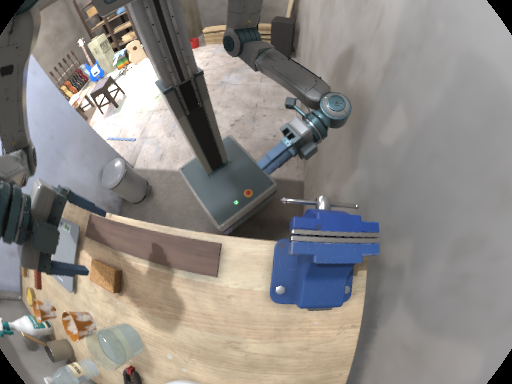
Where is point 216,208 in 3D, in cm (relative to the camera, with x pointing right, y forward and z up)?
(-22.8, 102.5, -9.5)

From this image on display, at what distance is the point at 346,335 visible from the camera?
0.267 meters

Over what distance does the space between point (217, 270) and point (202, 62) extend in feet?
9.133

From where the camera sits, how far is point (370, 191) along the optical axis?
0.418 m

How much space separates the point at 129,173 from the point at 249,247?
3.955 feet

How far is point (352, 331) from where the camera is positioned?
26.9cm

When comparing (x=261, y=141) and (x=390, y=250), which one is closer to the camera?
(x=390, y=250)

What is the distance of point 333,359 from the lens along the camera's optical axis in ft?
0.807

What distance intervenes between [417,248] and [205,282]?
409 millimetres

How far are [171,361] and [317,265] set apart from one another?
1.289 ft

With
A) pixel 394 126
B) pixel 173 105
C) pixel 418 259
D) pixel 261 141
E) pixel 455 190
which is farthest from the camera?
pixel 261 141

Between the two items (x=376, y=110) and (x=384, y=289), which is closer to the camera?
(x=384, y=289)

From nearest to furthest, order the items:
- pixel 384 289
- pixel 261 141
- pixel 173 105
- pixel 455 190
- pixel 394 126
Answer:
pixel 455 190
pixel 384 289
pixel 394 126
pixel 173 105
pixel 261 141

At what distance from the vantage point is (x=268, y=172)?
16.64 inches

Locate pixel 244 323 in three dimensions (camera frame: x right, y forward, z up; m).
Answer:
(-0.023, 0.291, -0.259)

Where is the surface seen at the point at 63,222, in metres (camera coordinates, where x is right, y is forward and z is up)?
(-0.637, 0.347, -0.101)

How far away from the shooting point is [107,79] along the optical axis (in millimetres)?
1526

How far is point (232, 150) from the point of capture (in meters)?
1.165

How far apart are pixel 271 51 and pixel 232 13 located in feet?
0.537

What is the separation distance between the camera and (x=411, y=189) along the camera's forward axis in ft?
0.842

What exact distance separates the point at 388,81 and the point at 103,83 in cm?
292.0

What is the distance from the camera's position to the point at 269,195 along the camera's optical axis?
1143 millimetres

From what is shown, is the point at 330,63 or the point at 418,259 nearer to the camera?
the point at 418,259
